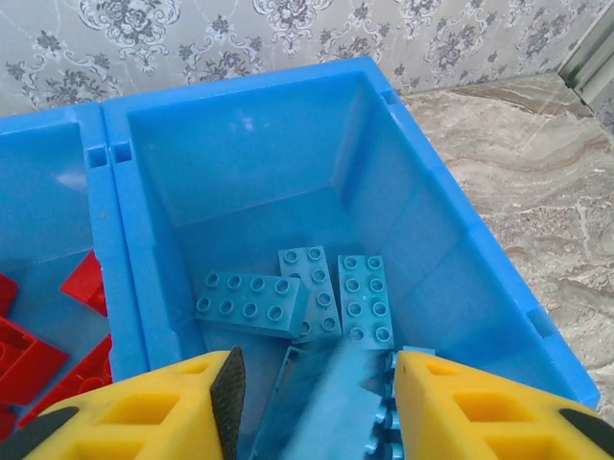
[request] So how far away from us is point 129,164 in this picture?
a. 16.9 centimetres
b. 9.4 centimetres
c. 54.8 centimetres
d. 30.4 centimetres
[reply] a
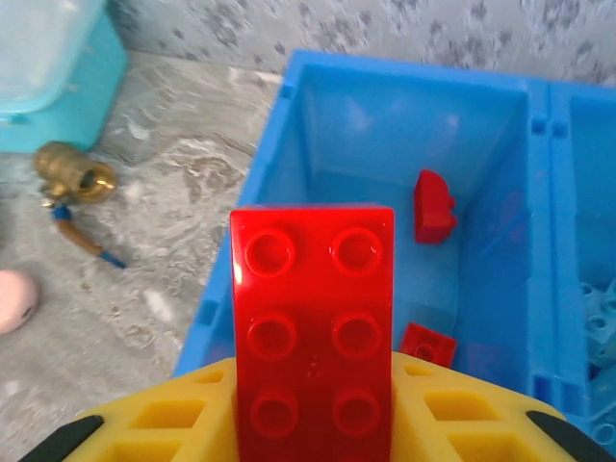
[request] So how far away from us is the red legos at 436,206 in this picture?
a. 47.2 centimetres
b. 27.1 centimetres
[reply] b
